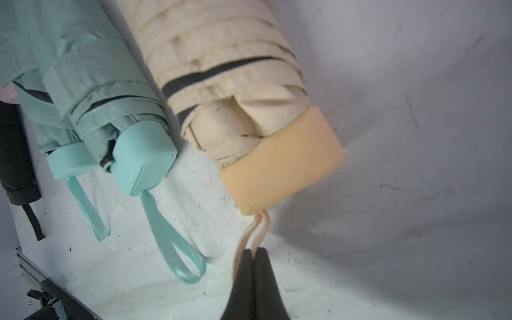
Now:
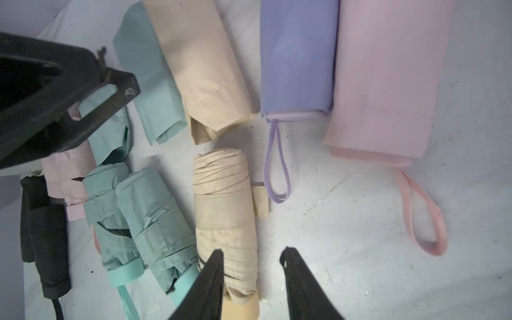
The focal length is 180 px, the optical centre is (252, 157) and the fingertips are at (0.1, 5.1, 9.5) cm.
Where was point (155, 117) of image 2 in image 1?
out of view
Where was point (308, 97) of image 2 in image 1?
out of view
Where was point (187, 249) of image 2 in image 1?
[135, 99]
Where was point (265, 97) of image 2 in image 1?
out of view
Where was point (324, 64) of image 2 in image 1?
out of view
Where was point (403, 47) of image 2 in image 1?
out of view
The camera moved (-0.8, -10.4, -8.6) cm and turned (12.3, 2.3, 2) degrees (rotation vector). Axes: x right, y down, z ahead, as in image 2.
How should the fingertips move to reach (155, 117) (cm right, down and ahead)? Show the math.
Same point in image 1: out of view, so can't triangulate
Estimated depth ≈ 22.8 cm
Right of the camera ≈ -12.4 cm
Down from the camera ≈ -4.8 cm
From the fingertips = (right, down, depth) − fingertips = (-12.4, -4.8, 22.8) − (0.1, 5.1, 9.5) = (-12.5, -9.9, 13.3) cm
Between the fingers? no
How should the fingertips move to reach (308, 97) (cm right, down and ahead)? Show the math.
Same point in image 1: out of view, so can't triangulate
Estimated depth ≈ 13.5 cm
Right of the camera ≈ 4.2 cm
Down from the camera ≈ -4.2 cm
From the fingertips = (right, down, depth) − fingertips = (4.2, -4.2, 13.5) − (0.1, 5.1, 9.5) = (4.1, -9.3, 4.0) cm
Between the fingers? no
